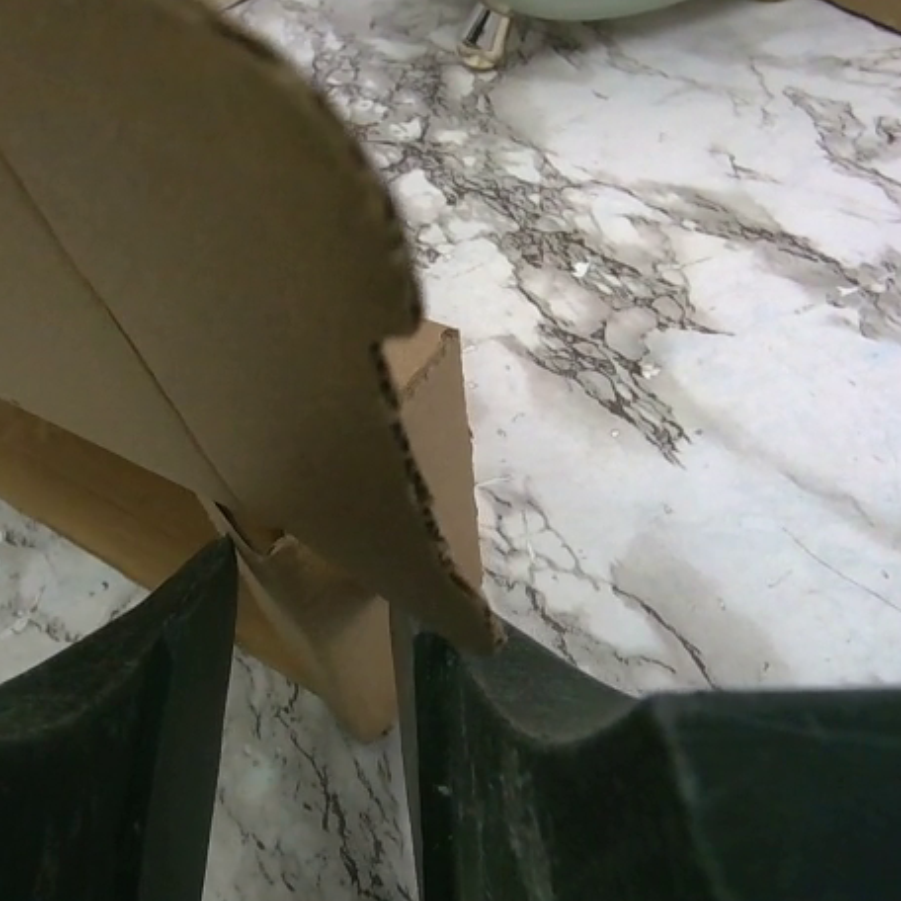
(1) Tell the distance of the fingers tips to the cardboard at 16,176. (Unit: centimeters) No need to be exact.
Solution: roughly 9 centimetres
